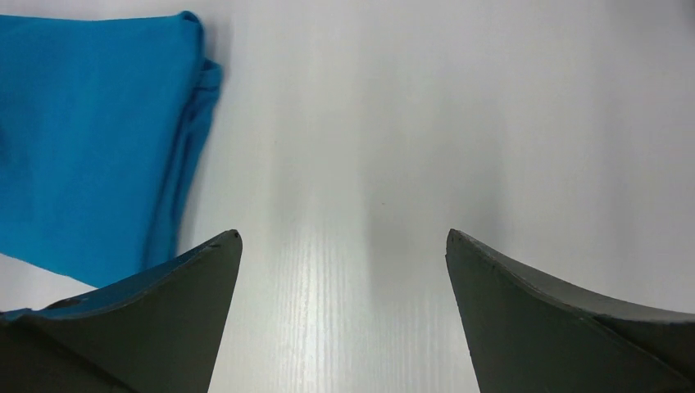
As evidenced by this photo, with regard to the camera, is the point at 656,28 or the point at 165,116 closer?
the point at 656,28

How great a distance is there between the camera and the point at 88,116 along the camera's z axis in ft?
0.96

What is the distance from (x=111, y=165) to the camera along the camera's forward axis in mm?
283

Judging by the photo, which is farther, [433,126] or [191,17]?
[191,17]

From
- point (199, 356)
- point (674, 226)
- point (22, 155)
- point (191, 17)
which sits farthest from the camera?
point (22, 155)

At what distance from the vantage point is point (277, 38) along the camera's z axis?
0.27 metres

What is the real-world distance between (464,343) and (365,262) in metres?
0.08

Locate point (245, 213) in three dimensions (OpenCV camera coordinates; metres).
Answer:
(-0.073, 0.011, 0.256)

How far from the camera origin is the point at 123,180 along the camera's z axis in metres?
0.28

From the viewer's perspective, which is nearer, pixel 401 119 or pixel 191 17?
pixel 401 119

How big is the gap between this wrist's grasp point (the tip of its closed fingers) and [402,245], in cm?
8.5

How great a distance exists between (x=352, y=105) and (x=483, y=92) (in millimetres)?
85

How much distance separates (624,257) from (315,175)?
188 mm

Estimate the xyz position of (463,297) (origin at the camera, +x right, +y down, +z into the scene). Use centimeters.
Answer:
(4.3, 3.6, 12.9)

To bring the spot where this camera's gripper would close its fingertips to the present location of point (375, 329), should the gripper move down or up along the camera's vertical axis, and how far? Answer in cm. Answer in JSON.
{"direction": "down", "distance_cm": 6.6}

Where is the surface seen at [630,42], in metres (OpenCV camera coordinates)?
(0.166, -0.090, 0.204)

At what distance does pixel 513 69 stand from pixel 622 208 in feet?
0.34

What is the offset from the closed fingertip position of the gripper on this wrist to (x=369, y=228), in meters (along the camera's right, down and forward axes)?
(0.016, 0.003, 0.082)

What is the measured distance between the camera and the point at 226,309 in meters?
0.13

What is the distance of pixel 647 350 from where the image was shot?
0.167 ft

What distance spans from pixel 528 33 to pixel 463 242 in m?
0.17

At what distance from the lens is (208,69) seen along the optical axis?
0.28 meters

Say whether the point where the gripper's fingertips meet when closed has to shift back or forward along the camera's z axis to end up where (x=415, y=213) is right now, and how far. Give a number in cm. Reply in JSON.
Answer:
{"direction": "forward", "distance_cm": 7.5}

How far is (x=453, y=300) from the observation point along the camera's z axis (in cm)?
21.2

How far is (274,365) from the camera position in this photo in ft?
0.78

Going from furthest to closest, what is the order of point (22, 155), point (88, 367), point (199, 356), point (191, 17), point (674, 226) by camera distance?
point (22, 155), point (191, 17), point (674, 226), point (199, 356), point (88, 367)

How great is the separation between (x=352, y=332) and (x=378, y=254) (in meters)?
0.05
